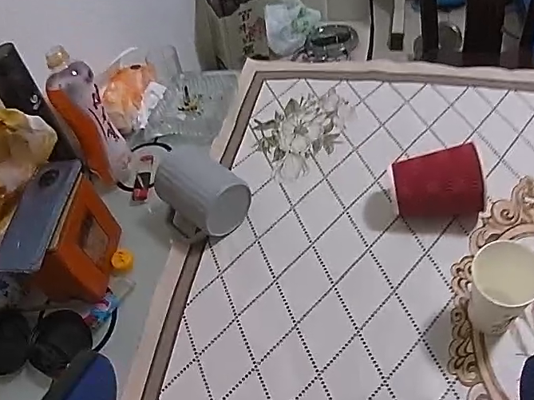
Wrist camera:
Input: If the photo were rotated a quarter turn counterclockwise, would the white paper cup at (509, 275) end up nearer the top or bottom?
Output: Top.
Input: If you were aiming the camera, would you swing it left or right to put the white paper cup at (509, 275) dead centre?
Output: Right.
Input: If this photo were printed as a transparency, would the red ribbed cup at (442, 182) appear on the left or right when viewed face-up?
Output: Right.
Input: Assuming x increases rightward, does the red ribbed cup at (442, 182) have a larger x-coordinate than the image's centre pixel?
Output: Yes.
